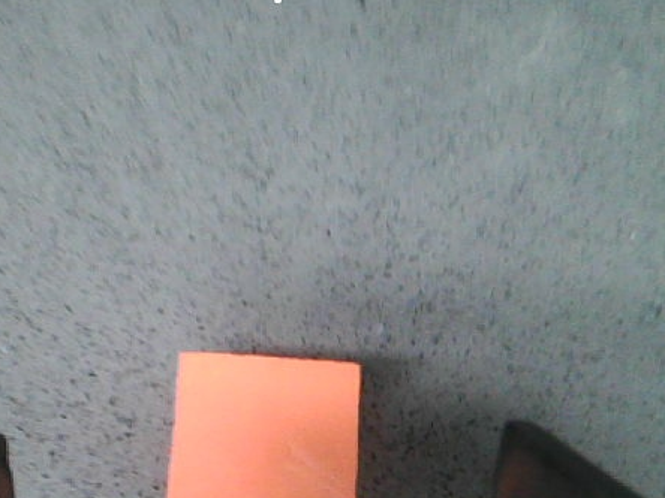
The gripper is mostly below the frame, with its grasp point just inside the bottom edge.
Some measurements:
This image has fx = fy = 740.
fingertips to the orange cube, forward component along the tool axis only? -> 95 mm from the fingertips.
